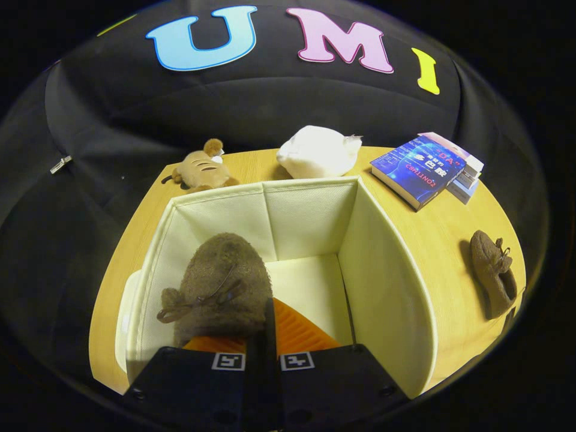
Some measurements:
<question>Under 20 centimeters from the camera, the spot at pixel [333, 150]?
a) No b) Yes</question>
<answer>a) No</answer>
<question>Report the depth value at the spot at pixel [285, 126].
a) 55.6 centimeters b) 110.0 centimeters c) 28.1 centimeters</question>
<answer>a) 55.6 centimeters</answer>
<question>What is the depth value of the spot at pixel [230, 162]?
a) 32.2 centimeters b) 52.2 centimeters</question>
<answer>b) 52.2 centimeters</answer>
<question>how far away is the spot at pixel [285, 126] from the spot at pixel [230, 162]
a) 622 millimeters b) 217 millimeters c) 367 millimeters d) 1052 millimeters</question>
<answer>b) 217 millimeters</answer>
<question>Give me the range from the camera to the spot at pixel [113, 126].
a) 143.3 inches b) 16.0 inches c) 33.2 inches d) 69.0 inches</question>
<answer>b) 16.0 inches</answer>
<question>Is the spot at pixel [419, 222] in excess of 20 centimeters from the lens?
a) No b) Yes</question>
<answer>b) Yes</answer>
